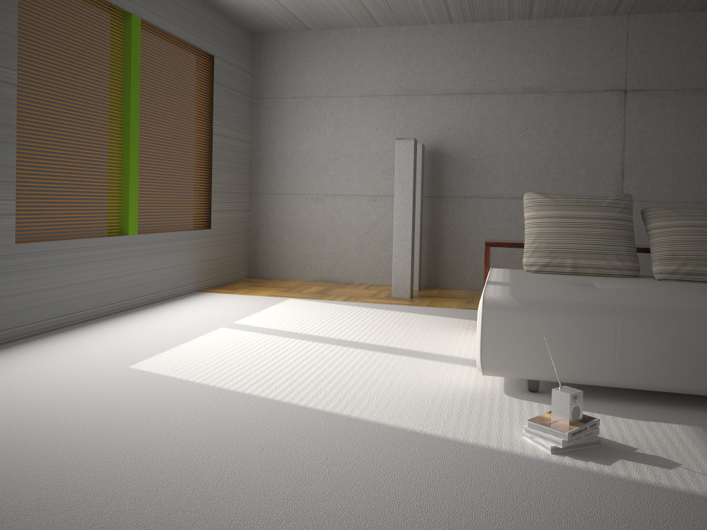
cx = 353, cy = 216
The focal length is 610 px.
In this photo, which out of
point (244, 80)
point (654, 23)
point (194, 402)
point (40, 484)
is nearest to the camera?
point (40, 484)

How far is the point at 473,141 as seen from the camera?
23.5 feet

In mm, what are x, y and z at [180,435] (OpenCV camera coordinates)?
(-729, 926, 2571)

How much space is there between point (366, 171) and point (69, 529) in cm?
595

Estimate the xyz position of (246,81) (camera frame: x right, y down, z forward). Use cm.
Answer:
(-134, -169, 765)

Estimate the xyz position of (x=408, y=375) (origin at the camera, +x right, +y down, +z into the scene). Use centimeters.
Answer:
(32, 93, 355)

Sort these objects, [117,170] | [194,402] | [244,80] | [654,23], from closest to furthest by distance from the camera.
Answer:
[194,402]
[117,170]
[654,23]
[244,80]

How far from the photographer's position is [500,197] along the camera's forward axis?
7.11 meters

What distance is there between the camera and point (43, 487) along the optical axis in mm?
2089

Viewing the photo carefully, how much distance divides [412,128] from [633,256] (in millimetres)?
3565

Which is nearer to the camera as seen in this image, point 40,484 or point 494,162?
point 40,484

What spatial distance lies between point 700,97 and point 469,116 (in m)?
2.45

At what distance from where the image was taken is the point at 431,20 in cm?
711

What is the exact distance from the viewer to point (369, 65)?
24.5 ft

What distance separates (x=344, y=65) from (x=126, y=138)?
10.2 ft

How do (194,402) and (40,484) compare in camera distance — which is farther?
(194,402)

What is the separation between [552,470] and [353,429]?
84 cm

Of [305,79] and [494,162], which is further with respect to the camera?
[305,79]

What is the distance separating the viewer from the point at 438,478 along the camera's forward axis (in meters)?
2.23

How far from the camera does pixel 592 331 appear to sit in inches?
123

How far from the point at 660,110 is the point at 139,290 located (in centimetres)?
572

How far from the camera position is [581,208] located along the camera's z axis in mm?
4514

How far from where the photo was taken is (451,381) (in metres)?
3.46
